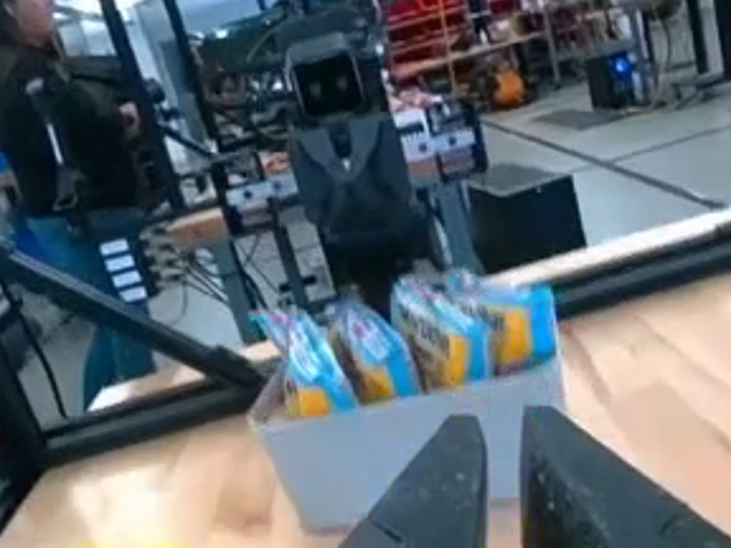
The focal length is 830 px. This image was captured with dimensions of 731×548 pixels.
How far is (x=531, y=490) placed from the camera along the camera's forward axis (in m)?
0.09

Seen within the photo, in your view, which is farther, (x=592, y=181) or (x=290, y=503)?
(x=592, y=181)

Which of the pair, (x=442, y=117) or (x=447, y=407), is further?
(x=442, y=117)

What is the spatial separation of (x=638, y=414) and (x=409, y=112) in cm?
25.6

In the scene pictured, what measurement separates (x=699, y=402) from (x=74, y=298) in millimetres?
501

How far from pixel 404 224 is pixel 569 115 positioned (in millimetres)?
5345

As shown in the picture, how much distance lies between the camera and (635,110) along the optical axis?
5414 mm

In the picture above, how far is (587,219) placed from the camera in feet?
11.85

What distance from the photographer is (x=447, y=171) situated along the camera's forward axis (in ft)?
1.93

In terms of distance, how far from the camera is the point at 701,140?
14.287 ft

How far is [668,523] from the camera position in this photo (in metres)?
0.07

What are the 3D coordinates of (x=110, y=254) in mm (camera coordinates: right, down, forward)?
(-612, -43, 2041)

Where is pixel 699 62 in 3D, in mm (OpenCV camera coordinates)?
(2136, -1349, 5263)

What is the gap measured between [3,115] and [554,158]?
333.9 centimetres

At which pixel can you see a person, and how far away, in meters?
(44, 84), 2.000 meters

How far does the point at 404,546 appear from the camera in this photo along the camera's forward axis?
70 mm

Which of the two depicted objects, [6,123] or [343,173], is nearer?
[343,173]

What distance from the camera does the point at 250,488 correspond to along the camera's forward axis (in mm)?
603
